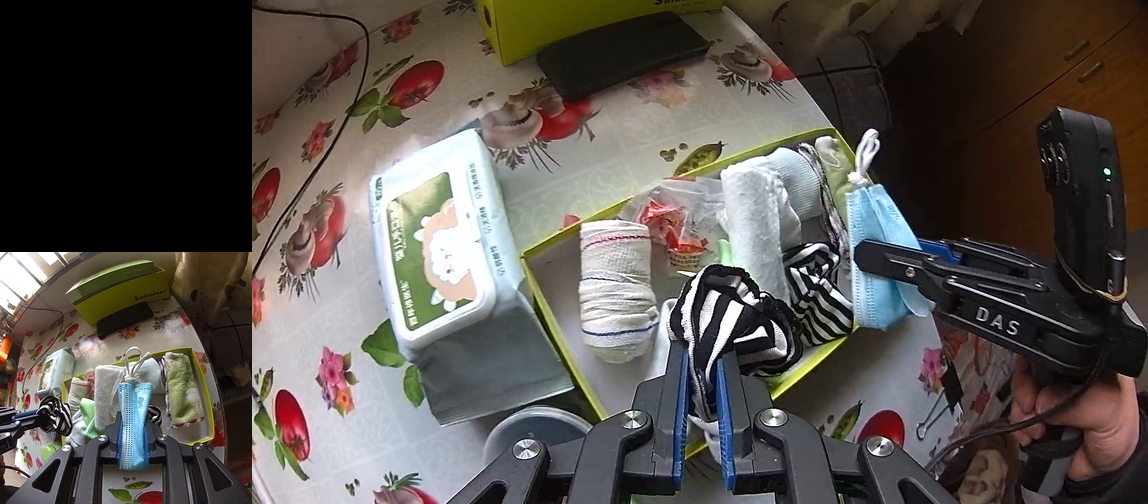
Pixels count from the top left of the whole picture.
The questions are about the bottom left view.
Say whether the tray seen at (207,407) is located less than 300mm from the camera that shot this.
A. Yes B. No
A.

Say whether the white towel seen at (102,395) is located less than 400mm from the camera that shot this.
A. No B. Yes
B.

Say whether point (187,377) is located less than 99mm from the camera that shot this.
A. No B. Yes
A.

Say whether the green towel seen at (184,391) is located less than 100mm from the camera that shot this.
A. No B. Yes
A.

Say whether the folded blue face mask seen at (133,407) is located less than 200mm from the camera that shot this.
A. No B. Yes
B.

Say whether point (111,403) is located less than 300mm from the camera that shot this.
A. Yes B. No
A.

